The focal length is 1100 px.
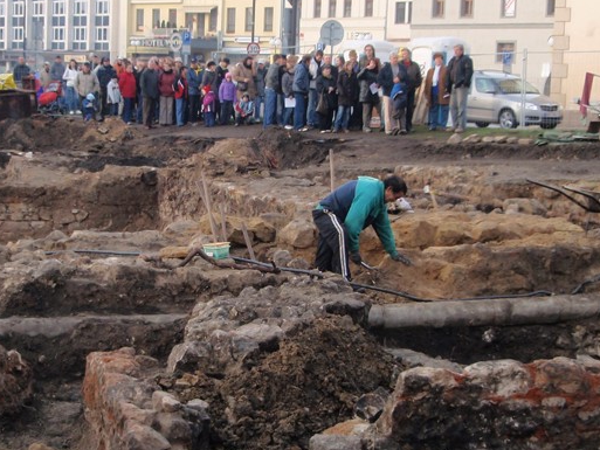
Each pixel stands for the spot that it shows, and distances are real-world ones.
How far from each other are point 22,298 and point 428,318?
12.0 feet

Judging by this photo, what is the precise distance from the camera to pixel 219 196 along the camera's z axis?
17.1 metres

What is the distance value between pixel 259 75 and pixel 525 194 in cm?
1148

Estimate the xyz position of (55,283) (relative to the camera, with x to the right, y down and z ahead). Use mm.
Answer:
(-2209, 529, 9844)

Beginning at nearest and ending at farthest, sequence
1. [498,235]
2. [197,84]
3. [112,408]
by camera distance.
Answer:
[112,408] < [498,235] < [197,84]

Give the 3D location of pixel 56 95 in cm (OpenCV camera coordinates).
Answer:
(-704, -377, 3158)

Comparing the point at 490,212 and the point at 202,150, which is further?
the point at 202,150

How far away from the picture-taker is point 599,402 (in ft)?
21.6

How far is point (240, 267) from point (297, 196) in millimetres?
4721

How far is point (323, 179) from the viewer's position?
17418 mm

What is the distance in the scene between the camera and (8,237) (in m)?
19.5

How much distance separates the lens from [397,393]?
636cm

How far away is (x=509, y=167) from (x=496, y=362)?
36.2 ft

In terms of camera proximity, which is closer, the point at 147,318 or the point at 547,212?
the point at 147,318

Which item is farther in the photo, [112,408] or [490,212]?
[490,212]

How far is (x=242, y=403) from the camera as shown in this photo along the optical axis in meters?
6.98

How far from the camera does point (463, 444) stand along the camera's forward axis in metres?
6.47

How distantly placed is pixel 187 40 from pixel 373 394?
96.6 feet

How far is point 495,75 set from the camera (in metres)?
26.9

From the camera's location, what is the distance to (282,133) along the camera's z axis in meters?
21.5

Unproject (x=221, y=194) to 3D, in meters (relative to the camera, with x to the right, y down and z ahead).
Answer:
(-1.20, -0.47, 16.82)

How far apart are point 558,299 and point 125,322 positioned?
162 inches

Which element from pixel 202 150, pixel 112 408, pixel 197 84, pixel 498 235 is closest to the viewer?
pixel 112 408
